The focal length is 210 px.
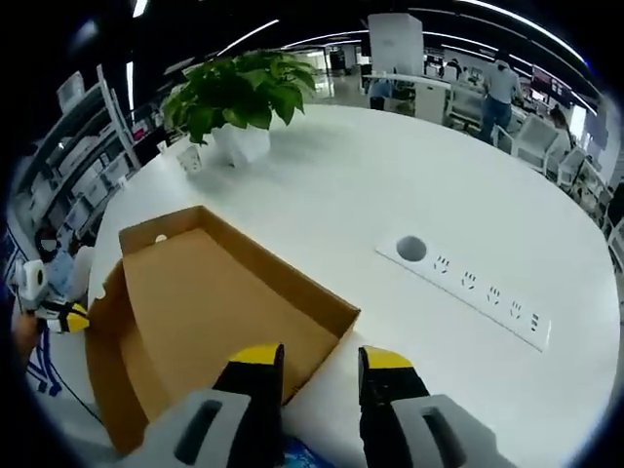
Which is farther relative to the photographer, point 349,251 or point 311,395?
point 349,251

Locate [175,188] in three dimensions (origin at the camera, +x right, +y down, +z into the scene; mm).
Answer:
(-438, -186, 488)

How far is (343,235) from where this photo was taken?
28.0 cm

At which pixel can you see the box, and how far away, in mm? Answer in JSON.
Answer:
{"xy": [210, 322], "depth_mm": 169}

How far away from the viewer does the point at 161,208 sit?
436 mm

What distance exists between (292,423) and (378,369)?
138 mm

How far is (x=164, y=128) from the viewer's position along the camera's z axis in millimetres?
1573

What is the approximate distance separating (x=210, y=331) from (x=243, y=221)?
0.21 m

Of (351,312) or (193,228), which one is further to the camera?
(193,228)

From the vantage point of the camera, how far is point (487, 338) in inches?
6.31

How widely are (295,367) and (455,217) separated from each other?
0.30m

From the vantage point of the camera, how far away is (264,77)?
263 mm

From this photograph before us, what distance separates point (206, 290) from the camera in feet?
0.66

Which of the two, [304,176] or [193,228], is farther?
[304,176]

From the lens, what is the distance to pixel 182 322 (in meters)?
0.16

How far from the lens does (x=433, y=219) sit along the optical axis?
27.7 cm

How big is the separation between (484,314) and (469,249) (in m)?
0.10

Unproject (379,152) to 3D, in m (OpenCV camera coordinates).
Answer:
(0.133, -0.224, 0.421)
